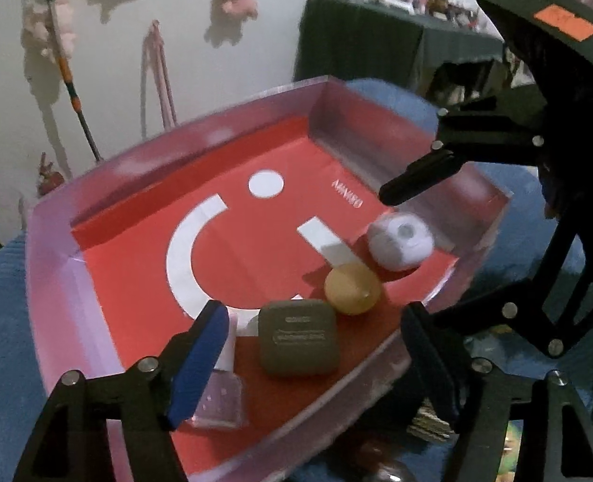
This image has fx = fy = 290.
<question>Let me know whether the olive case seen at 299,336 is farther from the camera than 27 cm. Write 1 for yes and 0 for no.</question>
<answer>0</answer>
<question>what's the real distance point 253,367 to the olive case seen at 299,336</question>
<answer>Around 3.8 cm.</answer>
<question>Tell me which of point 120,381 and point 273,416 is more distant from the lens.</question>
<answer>The farther one is point 273,416.</answer>
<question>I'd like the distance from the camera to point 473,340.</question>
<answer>Roughly 18.2 cm from the viewpoint.</answer>
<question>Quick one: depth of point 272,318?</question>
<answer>Roughly 17.3 cm from the viewpoint.</answer>
